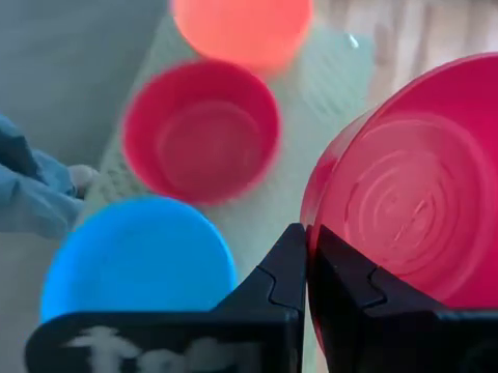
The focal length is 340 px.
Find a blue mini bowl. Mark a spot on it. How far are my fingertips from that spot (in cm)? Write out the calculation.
Where the fingertips would meet: pixel (314, 241), depth: about 10.9 cm
Blue mini bowl: pixel (143, 260), depth: about 24.9 cm
Ahead = object depth - fingertip depth = 24.9 - 10.9 = 14.0 cm
Right of the fingertips: about -11.3 cm
Down from the fingertips: about 3.8 cm
Total distance = sqrt(ahead^2 + right^2 + down^2) = sqrt(14.0^2 + (-11.3)^2 + 3.8^2) = 18.4 cm
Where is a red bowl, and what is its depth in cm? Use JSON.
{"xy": [201, 122], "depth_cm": 30.3}
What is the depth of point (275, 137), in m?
0.257
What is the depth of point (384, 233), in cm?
14.1
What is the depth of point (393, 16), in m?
0.521
